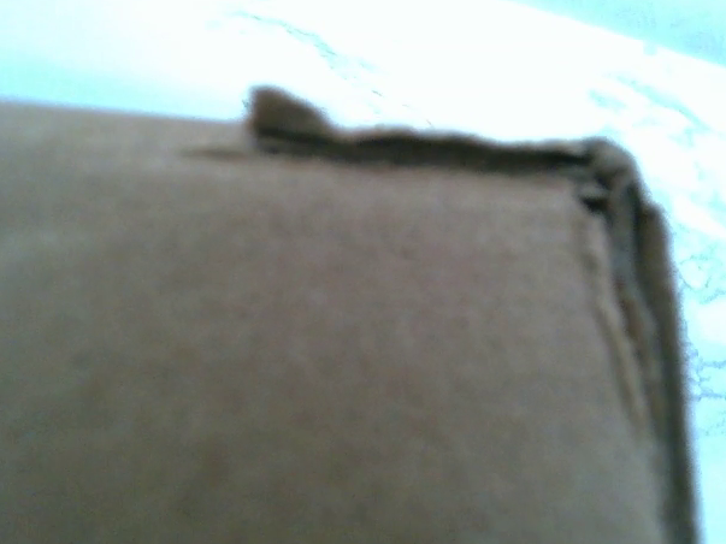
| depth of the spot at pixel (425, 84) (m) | 0.253 |
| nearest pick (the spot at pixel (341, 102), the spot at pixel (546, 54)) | spot at pixel (341, 102) |
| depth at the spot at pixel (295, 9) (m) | 0.247 |
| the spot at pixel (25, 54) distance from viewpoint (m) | 0.195 |
